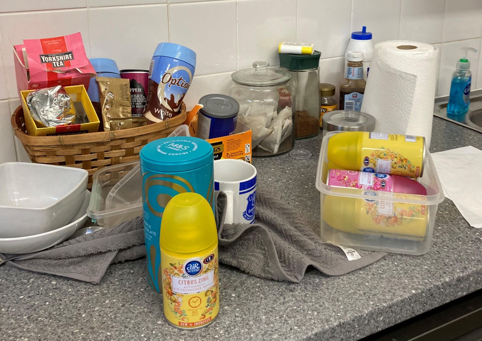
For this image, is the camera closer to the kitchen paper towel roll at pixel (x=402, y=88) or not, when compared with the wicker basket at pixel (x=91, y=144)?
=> No.
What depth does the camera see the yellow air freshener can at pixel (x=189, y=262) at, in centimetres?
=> 86.3
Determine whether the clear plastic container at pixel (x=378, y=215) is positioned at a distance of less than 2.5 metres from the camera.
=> Yes.
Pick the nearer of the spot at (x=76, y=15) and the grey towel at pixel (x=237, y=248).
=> grey towel at pixel (x=237, y=248)
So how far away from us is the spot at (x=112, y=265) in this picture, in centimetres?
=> 102.7
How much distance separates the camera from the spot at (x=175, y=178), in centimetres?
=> 89.2
